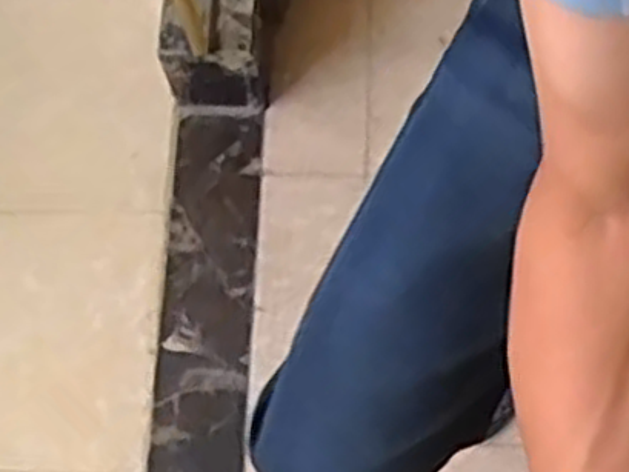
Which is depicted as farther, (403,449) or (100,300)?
(100,300)

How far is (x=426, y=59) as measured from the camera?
1.211m

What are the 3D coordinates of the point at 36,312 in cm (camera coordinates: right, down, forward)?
(-30.0, 8.3, 113.7)

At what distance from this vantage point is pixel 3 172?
1.203m

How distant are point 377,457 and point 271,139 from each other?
0.621m

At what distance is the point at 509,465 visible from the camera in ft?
3.305

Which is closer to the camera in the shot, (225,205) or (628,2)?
(628,2)

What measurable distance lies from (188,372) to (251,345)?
0.072 metres

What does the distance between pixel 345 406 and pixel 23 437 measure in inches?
23.06

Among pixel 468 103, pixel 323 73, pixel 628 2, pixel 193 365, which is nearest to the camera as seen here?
pixel 628 2

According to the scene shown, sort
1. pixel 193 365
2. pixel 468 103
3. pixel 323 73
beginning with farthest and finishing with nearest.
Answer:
pixel 323 73, pixel 193 365, pixel 468 103

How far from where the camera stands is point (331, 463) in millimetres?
623

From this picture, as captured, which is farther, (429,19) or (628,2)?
(429,19)

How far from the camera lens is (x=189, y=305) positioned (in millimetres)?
1112

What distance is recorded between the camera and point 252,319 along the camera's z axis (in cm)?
110.5

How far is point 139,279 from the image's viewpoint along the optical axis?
3.747 feet

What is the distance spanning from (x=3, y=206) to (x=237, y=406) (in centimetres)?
35.5

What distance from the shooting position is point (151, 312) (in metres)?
1.116

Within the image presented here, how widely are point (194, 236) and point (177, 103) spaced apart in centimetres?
15.9

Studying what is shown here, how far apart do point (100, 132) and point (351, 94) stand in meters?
0.294

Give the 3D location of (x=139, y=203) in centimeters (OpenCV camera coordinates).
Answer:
(-19.7, -3.6, 118.2)

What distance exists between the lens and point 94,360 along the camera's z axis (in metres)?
1.115

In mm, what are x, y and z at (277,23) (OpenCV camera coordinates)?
(-43, -250, 1234)
